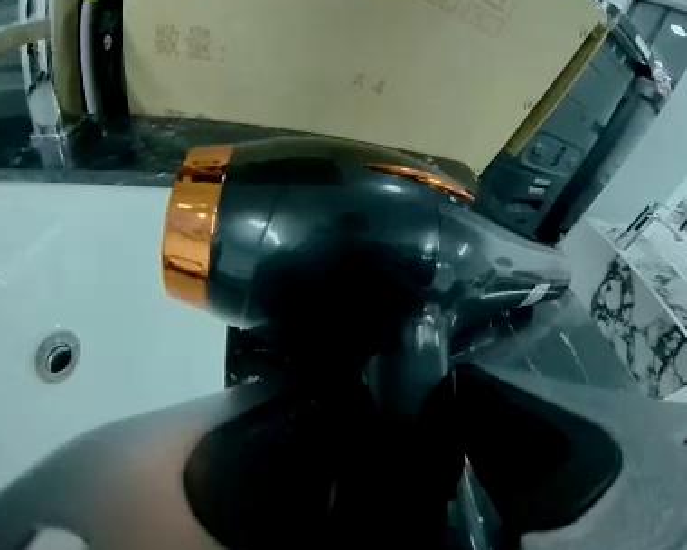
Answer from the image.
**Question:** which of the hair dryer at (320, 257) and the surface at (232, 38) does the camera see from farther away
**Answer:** surface at (232, 38)

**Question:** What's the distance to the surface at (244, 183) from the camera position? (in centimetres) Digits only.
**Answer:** 7.7

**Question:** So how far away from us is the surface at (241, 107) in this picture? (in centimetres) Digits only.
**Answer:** 26.2

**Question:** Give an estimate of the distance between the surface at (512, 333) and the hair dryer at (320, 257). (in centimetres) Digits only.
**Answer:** 15.6

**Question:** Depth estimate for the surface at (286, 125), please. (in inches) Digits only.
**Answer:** 11.3

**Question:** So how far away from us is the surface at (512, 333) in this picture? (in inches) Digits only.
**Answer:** 6.5

